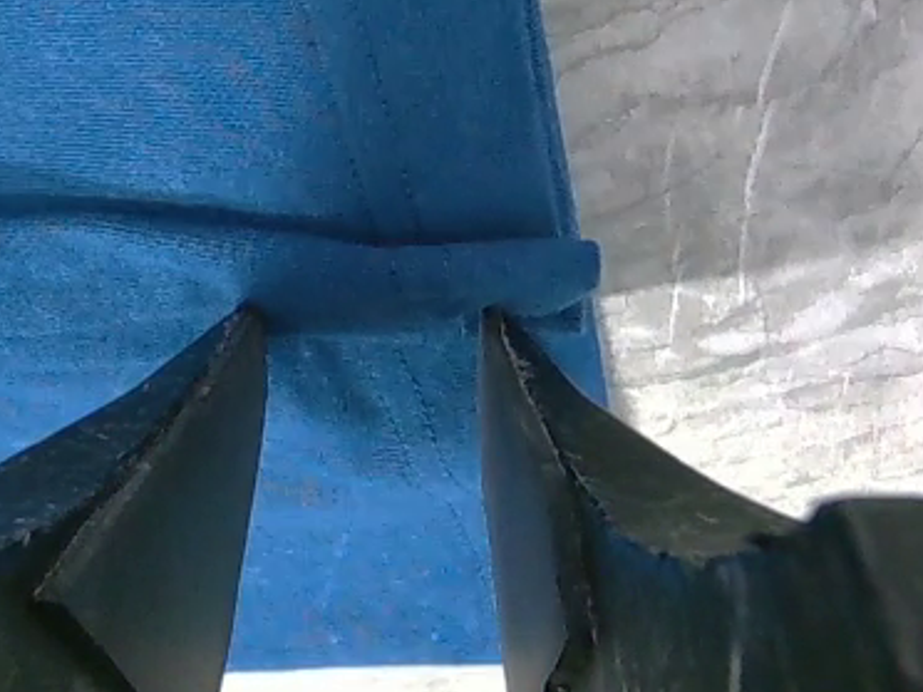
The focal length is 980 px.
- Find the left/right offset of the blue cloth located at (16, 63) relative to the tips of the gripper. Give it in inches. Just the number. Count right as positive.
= -2
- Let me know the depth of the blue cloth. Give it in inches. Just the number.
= 5
